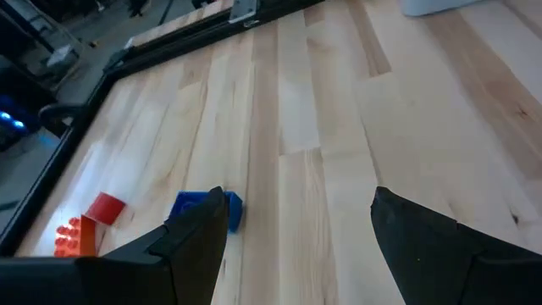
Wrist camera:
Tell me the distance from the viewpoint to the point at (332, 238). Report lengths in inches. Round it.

approximately 8 in

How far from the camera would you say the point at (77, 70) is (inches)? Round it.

approximately 143 in

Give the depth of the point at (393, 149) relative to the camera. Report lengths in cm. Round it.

approximately 24 cm

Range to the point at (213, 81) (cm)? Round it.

approximately 42 cm

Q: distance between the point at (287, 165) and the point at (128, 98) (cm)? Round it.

approximately 37 cm

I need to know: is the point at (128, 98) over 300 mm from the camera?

yes

